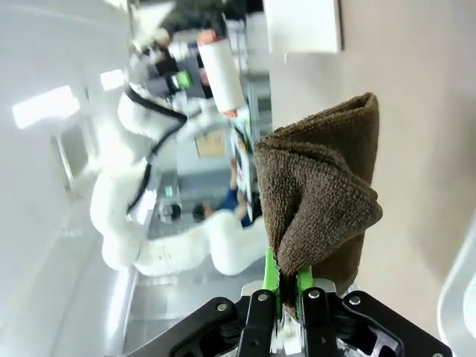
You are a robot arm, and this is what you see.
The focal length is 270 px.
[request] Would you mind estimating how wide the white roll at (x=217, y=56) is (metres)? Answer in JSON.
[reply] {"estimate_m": 0.041}
